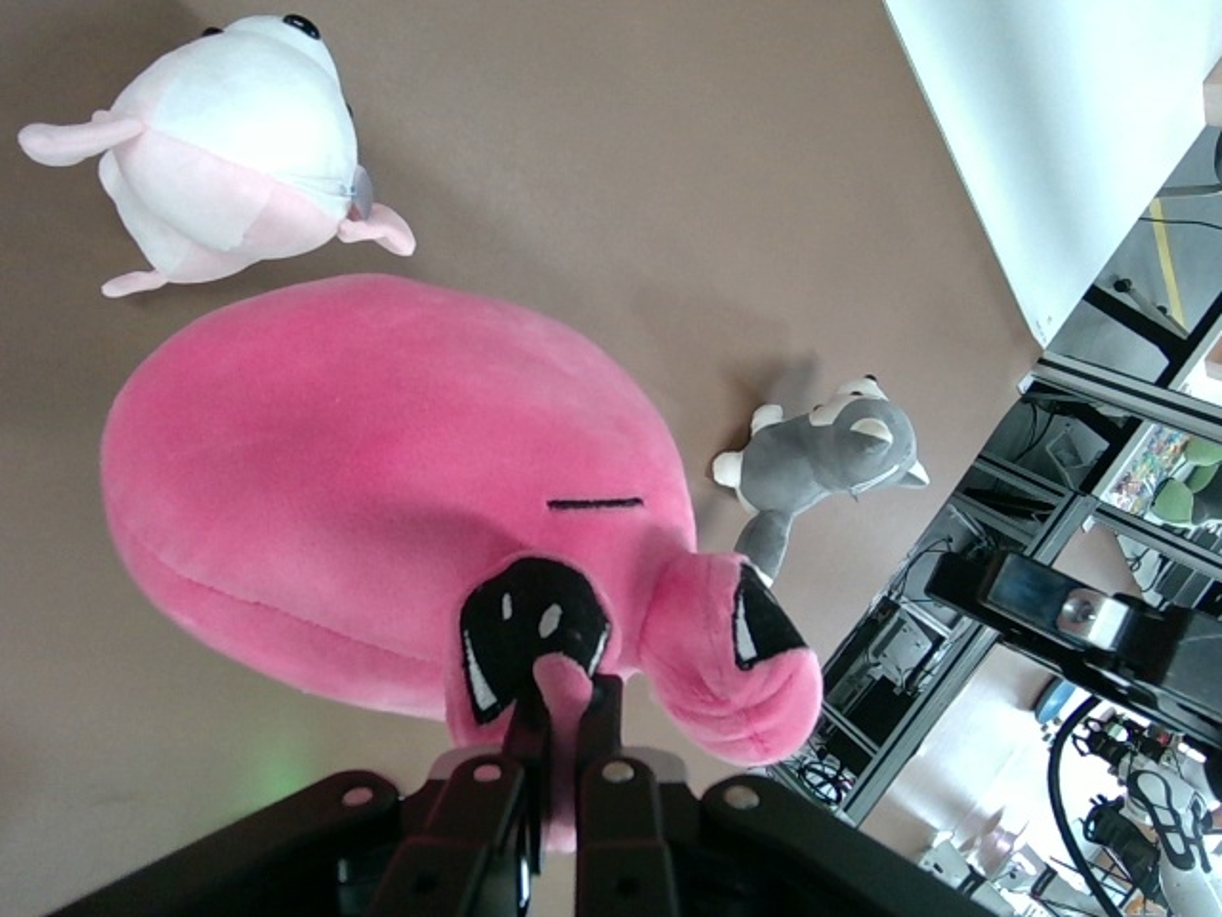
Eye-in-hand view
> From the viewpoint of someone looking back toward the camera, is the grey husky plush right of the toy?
no
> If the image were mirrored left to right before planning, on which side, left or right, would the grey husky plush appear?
left
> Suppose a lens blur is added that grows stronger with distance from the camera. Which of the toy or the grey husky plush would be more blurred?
the grey husky plush
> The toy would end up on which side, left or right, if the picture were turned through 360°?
left
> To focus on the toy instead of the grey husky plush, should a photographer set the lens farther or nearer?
nearer
